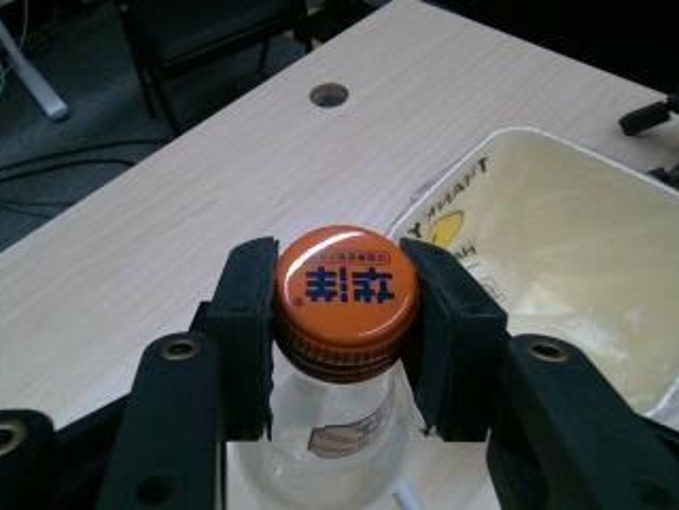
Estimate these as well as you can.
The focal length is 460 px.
Should the orange cap at (346, 279) go down or up in the frame in order to reach the bottle at (327, 366)?
down
Hey, can you tell me if the orange cap at (346, 279) is narrower than 1 centimetre? Answer yes or no.
no
